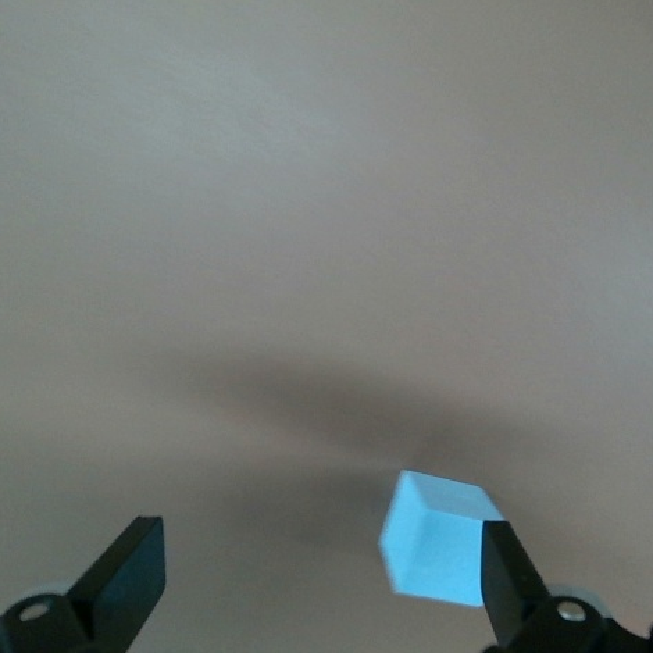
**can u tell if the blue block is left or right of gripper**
Right.

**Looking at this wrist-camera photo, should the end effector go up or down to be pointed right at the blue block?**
Down.

